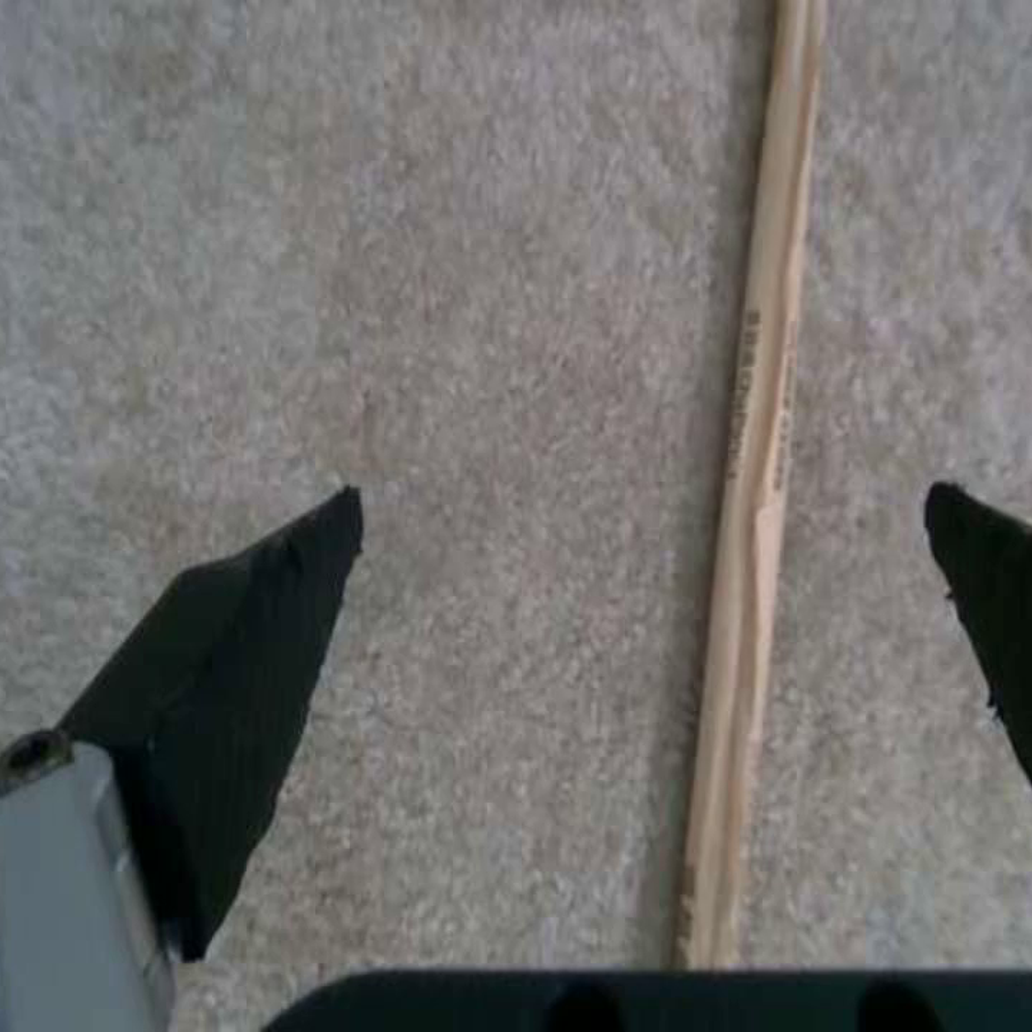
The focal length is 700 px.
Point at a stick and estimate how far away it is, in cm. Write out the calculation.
Pixel: (753, 546)
Edge pixels: (725, 480), (785, 487)
Size in pixels = sqrt((785 - 725)**2 + (487 - 480)**2) = 60 px
True size ~ 1.5 cm
Depth = focal length * true size / size in pixels = 700 * 1.5 / 60 = 17.5 cm
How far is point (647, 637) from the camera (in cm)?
17.4
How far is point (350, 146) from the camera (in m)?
0.176
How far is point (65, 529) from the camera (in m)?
0.151
